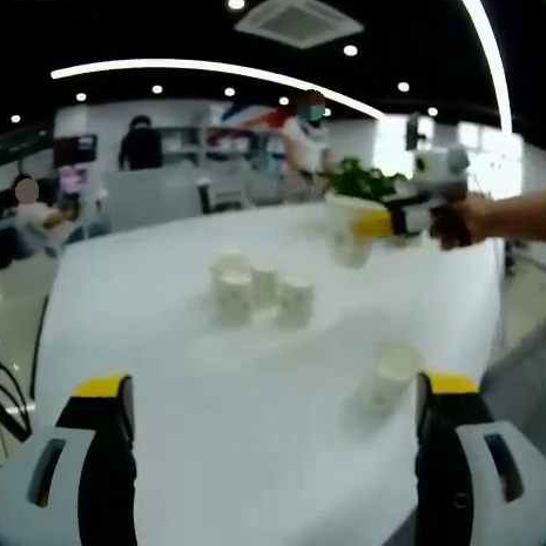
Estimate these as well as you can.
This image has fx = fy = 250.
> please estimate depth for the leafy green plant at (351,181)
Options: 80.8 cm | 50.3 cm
80.8 cm
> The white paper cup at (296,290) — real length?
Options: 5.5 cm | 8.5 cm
8.5 cm
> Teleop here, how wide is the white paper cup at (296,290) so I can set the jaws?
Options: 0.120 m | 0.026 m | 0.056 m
0.056 m
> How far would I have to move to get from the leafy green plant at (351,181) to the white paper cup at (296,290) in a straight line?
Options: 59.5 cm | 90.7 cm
59.5 cm
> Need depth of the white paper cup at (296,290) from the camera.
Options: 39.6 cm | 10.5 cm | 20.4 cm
39.6 cm
